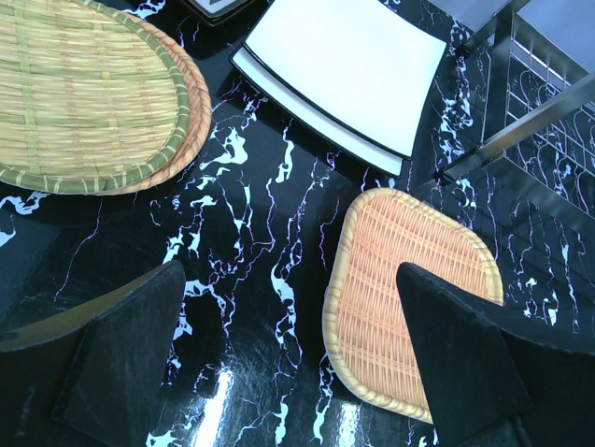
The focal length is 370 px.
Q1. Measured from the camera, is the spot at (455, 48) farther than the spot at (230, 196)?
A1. Yes.

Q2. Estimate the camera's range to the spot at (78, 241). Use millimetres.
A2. 272

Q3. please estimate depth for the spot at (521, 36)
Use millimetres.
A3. 551

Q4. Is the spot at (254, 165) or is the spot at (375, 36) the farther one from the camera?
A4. spot at (375, 36)

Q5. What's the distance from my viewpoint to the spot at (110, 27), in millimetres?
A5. 311

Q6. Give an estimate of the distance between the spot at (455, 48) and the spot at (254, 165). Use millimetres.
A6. 426

